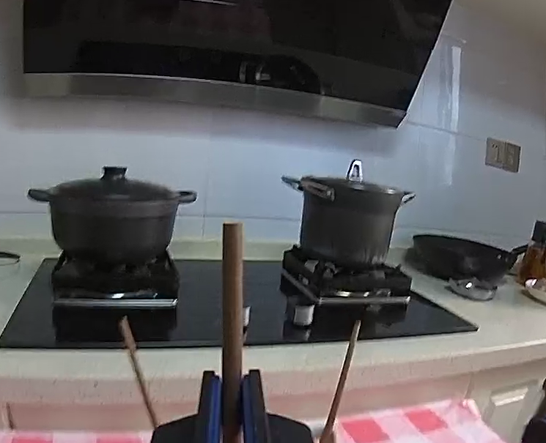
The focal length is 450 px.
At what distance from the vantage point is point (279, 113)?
1.130 metres

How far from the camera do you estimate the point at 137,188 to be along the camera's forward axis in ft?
2.405

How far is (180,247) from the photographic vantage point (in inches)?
42.17

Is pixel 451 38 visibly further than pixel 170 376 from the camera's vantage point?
Yes

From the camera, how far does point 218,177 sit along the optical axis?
1.107m

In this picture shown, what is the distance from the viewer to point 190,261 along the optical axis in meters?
1.019

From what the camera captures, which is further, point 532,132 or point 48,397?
point 532,132

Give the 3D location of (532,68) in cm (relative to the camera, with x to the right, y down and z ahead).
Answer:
(94.9, -58.0, 139.5)

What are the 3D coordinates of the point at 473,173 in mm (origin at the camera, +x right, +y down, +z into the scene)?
(649, -167, 1368)

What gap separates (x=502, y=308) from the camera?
0.921 meters

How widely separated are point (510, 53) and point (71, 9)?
1360 mm

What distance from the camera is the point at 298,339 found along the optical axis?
65.7 centimetres

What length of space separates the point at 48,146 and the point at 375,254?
76.5 cm

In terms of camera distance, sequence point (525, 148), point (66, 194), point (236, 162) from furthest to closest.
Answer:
point (525, 148)
point (236, 162)
point (66, 194)

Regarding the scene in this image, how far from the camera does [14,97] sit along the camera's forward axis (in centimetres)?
90.8

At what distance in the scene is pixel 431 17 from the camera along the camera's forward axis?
3.100 ft

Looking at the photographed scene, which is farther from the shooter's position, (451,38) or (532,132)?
(532,132)

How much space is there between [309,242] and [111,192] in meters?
0.392

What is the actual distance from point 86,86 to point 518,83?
136.6 cm

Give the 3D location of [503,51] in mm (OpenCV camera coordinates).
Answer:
(794, -600, 1339)

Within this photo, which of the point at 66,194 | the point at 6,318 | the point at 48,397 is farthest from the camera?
the point at 66,194

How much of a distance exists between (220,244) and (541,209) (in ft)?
3.918

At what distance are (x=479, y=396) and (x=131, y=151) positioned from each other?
36.11 inches
